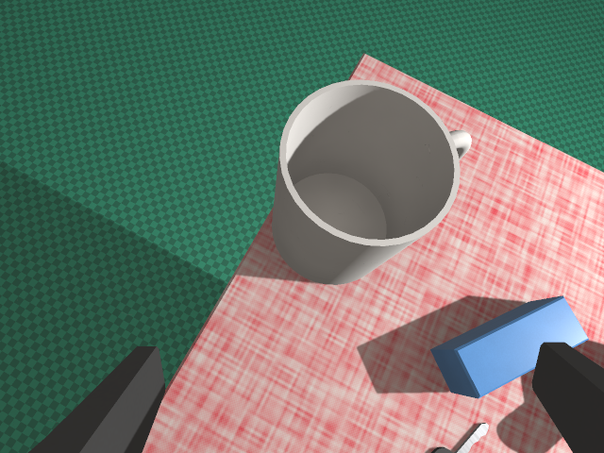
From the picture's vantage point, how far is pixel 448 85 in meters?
1.353

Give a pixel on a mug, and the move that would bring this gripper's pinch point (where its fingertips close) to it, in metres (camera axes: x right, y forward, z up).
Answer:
(360, 178), offset (0.033, 0.190, 0.071)

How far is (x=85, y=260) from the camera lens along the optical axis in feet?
3.395

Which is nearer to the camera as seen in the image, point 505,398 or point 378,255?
point 378,255

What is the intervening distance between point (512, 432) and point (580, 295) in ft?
0.379

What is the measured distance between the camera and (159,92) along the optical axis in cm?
121.7

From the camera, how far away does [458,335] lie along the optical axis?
26.9cm

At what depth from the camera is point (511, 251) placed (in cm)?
29.3

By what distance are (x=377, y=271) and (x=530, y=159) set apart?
0.170 meters

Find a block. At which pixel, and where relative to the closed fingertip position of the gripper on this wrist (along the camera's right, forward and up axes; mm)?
(506, 346), offset (113, 137, -38)

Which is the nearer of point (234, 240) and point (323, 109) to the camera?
point (323, 109)

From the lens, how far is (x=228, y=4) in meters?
1.357

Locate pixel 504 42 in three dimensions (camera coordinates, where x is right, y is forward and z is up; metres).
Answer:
(0.765, 1.443, 0.694)

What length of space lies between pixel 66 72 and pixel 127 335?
85.0 cm

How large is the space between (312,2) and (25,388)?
1.488 m

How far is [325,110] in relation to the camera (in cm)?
20.8

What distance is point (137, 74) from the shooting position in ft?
4.033

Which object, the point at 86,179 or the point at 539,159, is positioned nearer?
the point at 539,159

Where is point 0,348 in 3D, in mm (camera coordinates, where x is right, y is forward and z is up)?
(-749, 949, -304)
